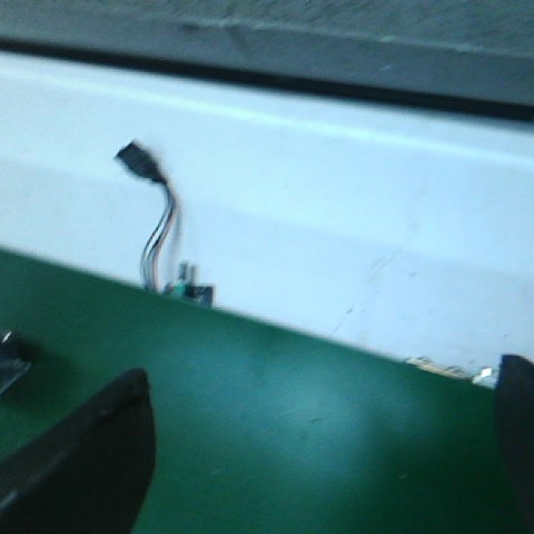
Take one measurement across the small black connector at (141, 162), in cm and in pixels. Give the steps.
True size ≈ 4.1 cm
Endpoints: (124, 147), (164, 184)
Apparent size = √((164 − 124)² + (184 − 147)²) = 54 px
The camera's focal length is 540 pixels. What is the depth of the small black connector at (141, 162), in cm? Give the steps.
Depth = focal length × true size ÷ apparent size = 540 × 4.1 ÷ 54 = 41.0 cm
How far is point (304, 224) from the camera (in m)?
0.36
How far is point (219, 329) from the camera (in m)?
0.28
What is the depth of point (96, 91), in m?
0.42
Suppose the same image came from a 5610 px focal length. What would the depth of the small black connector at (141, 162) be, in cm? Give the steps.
Depth = focal length × true size ÷ apparent size = 5610 × 4.1 ÷ 54 = 425.9 cm
